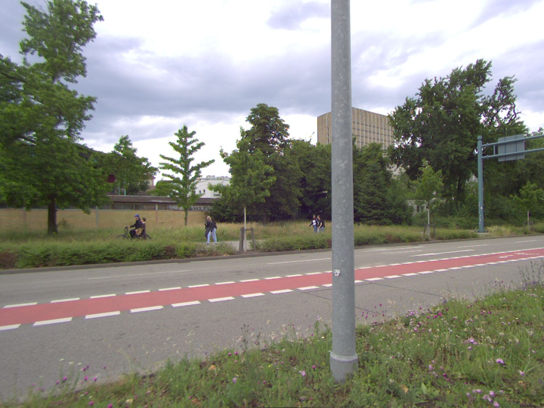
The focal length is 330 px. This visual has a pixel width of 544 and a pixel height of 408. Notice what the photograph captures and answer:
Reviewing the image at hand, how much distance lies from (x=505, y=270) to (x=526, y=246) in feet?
29.9

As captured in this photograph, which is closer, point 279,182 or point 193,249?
point 193,249

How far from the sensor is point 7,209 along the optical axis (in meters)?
28.4

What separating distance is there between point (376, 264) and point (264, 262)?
401 cm

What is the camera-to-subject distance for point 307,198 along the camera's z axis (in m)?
37.3

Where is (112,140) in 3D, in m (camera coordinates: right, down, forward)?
(-10.61, -4.07, 22.93)

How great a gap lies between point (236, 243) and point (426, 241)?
11777 mm

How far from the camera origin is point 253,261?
12604mm

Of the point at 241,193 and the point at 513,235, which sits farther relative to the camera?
the point at 513,235

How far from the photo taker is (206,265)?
463 inches

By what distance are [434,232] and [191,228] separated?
16.9m

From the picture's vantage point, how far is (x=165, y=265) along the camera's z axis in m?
12.3

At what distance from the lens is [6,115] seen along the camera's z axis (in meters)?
17.3

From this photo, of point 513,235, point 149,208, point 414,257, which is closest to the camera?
point 414,257

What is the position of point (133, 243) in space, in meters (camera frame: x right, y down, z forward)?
(-5.80, 1.59, 14.40)

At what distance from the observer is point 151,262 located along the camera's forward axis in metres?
13.1

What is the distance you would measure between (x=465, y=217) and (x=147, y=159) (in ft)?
105

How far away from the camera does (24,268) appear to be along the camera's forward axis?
11.9 m

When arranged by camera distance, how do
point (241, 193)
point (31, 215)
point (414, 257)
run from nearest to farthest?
point (414, 257), point (241, 193), point (31, 215)

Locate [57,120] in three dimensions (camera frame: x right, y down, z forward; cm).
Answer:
(-1270, -475, 2061)

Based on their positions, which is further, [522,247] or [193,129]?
[193,129]

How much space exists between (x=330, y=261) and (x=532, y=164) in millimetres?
43947

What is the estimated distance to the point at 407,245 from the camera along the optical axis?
18.0 metres
